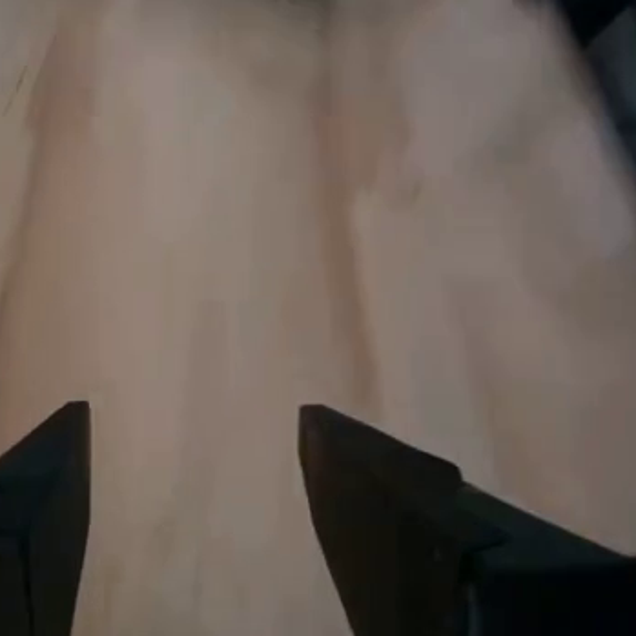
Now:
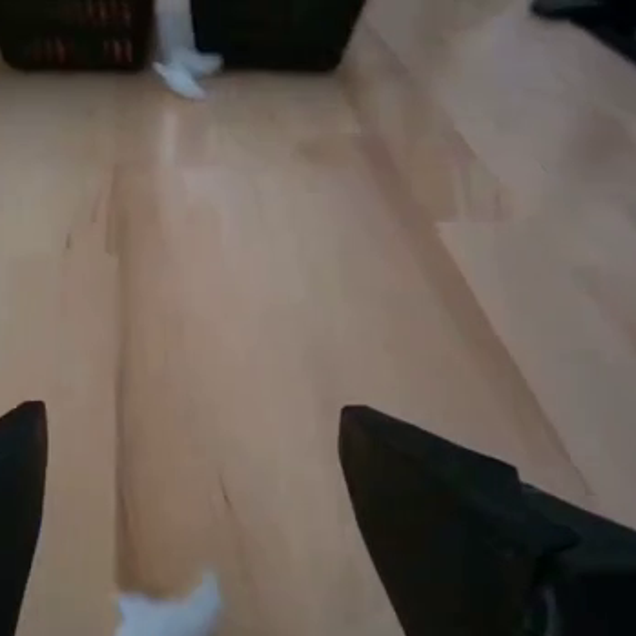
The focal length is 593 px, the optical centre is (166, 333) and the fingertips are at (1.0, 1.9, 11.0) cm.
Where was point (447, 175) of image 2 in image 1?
[381, 136]
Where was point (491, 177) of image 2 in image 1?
[419, 152]
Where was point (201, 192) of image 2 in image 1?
[143, 88]
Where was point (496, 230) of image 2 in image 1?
[405, 212]
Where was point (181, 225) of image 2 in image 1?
[114, 119]
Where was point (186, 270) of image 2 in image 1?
[104, 178]
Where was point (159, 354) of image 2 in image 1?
[52, 270]
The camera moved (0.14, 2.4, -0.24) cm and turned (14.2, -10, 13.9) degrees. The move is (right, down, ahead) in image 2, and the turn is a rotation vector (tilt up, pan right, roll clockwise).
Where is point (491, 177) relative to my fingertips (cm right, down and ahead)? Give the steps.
Same point in image 1: (419, 152)
Lens distortion: small
With the camera's turn undone = (419, 152) rotated by (-14.2, 10, -13.9) degrees = (496, 226)
Parallax in y = 226 - 177 = 49 px
Pixels from centre = 226 - 333 = -107 px
Depth = (focal length * move down - pixels from centre * move ahead) / parallax = (593 * 2.4 - (-107) * (-0.24)) / 49 = (1423.2 - 25.68) / 49 = 1397.52 / 49 = 28.5 cm
Right of the camera ≈ 15.8 cm
Down from the camera ≈ -7.6 cm
Offset = (right, down, depth) - fingertips = (15.8, -7.6, 28.5) - (1.0, 1.9, 11.0) = (14.8, -9.5, 17.5) cm
Is that point where the fingertips would close? no
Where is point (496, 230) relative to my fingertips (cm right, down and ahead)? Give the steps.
Same point in image 1: (405, 212)
Lens distortion: small
With the camera's turn undone = (405, 212) rotated by (-14.2, 10, -13.9) degrees = (503, 286)
Parallax in y = 286 - 230 = 56 px
Pixels from centre = 286 - 333 = -47 px
Depth = (focal length * move down - pixels from centre * move ahead) / parallax = (593 * 2.4 - (-47) * (-0.24)) / 56 = (1423.2 - 11.28) / 56 = 1411.92 / 56 = 25.2 cm
Right of the camera ≈ 14.2 cm
Down from the camera ≈ -4.4 cm
Offset = (right, down, depth) - fingertips = (14.2, -4.4, 25.2) - (1.0, 1.9, 11.0) = (13.2, -6.3, 14.2) cm
Is that point where the fingertips would close? no
